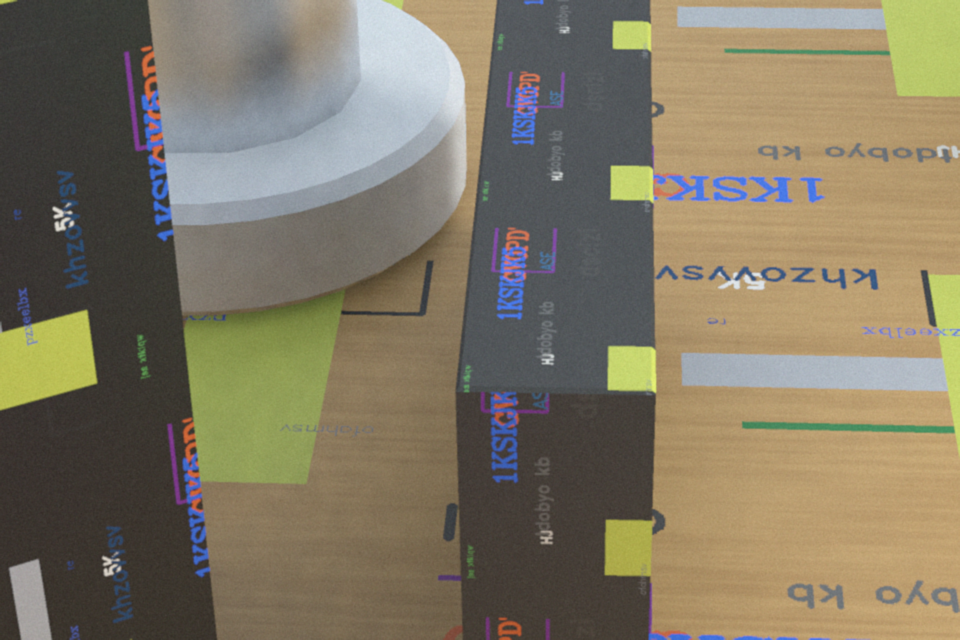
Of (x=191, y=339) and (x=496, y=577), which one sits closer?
(x=496, y=577)

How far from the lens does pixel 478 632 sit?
47.3 cm

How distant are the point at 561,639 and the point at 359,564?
0.272 ft

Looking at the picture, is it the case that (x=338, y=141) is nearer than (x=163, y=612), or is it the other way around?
(x=163, y=612)

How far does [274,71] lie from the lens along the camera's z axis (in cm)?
62.3

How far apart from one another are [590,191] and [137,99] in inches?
4.81

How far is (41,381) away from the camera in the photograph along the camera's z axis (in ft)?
1.405

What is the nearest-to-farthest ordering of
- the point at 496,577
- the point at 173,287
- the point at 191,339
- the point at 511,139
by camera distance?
the point at 173,287 → the point at 496,577 → the point at 511,139 → the point at 191,339

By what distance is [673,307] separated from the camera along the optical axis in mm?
628

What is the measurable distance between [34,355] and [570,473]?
10.3 centimetres

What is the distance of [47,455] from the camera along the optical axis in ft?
1.435

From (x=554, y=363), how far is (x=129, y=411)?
0.264 ft

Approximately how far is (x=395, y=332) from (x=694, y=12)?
20.5 centimetres

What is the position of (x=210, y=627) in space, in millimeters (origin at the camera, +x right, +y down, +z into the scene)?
(-55, 62, 477)

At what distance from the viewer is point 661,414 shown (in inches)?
23.15

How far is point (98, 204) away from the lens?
415 mm

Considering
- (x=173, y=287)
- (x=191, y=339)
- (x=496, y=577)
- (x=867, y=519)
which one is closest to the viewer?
(x=173, y=287)

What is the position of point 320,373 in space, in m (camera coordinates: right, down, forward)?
(-0.041, 0.014, 0.605)

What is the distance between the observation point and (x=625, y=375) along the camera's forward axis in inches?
17.37

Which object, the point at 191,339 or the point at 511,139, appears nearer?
the point at 511,139

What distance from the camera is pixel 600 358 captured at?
44.6 cm

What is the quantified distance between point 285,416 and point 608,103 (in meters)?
0.124

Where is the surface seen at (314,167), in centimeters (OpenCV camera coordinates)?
(-4.4, -4.0, 62.3)
